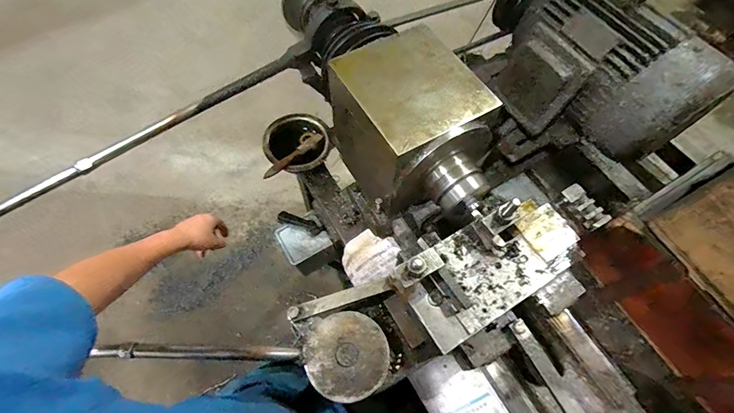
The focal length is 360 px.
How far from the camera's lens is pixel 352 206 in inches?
27.94

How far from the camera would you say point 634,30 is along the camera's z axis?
526mm

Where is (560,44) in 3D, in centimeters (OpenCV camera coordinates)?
(29.2, -24.4, 53.8)

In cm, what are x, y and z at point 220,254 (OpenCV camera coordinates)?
(-57.9, 19.0, 140.6)

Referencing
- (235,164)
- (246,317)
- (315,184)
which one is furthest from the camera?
(235,164)

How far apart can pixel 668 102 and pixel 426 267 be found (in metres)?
0.429

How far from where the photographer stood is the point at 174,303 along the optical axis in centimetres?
130.4

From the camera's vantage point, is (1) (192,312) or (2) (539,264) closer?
(2) (539,264)

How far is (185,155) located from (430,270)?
1482 millimetres

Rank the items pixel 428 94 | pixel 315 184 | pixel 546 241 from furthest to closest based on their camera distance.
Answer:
pixel 315 184 → pixel 546 241 → pixel 428 94

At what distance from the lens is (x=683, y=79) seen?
49.1cm

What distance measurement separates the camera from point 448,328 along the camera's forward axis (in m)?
0.415

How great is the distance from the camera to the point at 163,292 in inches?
52.22

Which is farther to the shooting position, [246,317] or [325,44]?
[246,317]

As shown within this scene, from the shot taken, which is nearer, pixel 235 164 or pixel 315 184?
pixel 315 184

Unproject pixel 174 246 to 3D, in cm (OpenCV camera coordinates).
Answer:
(-30.0, 6.2, 55.5)

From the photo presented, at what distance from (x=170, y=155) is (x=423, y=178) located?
1.427m

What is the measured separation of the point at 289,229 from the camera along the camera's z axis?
73.3 cm

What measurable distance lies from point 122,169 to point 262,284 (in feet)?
2.578

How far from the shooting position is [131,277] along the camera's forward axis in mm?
487

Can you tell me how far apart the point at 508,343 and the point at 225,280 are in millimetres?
1151

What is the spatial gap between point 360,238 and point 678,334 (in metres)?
0.523

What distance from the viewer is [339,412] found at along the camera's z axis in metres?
0.566
